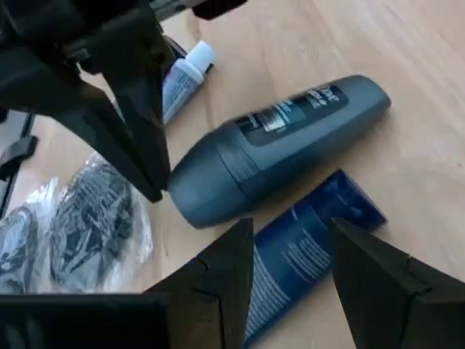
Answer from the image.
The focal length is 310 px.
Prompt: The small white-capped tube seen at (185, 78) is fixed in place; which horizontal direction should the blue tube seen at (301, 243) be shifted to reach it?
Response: left

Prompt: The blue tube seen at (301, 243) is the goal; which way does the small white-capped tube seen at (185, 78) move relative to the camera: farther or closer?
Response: closer

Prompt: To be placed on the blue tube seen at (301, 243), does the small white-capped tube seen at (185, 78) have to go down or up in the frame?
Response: down

